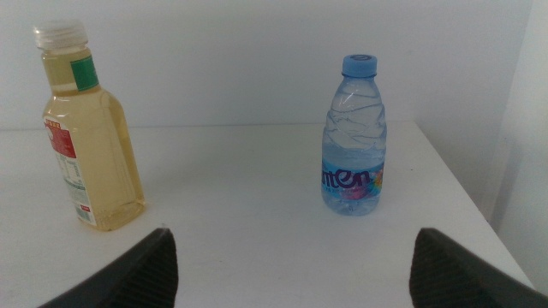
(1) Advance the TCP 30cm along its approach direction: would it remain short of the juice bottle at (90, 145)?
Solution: no
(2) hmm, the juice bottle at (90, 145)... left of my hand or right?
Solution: left
